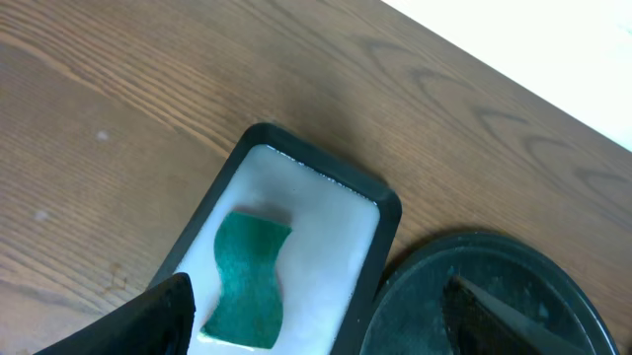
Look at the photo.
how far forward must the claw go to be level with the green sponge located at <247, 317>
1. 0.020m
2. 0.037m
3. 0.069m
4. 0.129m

4

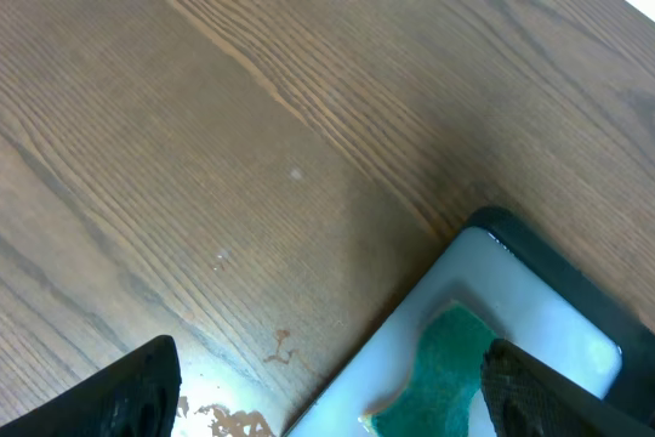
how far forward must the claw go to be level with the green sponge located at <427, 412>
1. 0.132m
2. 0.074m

1

